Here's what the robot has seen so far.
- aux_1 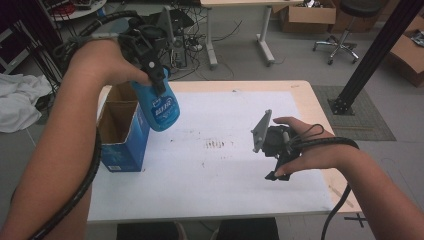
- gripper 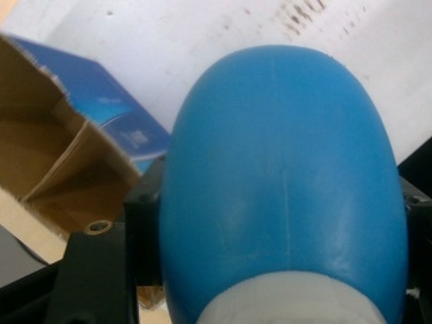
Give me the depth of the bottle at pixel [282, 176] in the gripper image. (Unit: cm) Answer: About 6.6 cm.
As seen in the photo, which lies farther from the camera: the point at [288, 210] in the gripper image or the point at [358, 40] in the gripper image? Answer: The point at [358, 40] in the gripper image.
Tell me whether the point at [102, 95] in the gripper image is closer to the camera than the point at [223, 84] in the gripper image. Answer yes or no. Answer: No.
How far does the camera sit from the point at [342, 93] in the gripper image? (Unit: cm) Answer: About 7.7 cm.
